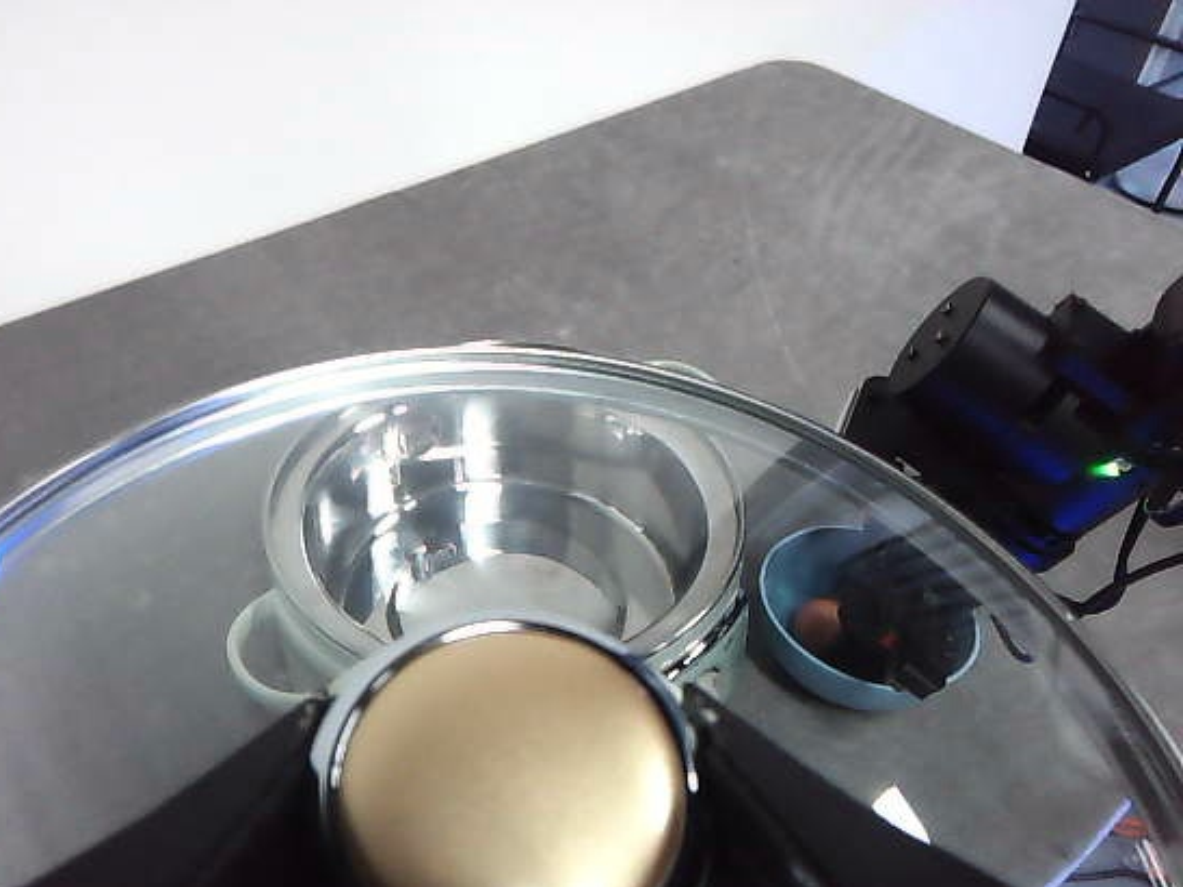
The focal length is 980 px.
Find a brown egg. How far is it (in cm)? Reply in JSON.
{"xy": [816, 617], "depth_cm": 50.4}
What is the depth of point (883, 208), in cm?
90.9
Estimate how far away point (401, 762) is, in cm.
9.9
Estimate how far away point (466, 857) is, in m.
0.094
